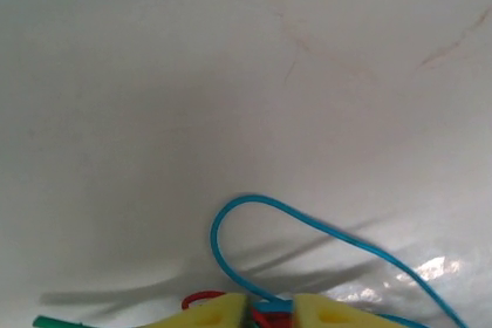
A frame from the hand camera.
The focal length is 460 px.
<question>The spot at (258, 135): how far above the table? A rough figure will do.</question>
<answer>Approximately 0 centimeters</answer>
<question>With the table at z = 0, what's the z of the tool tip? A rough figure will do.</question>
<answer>Approximately 4 centimeters</answer>
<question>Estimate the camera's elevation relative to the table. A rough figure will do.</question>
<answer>Approximately 13 centimeters</answer>
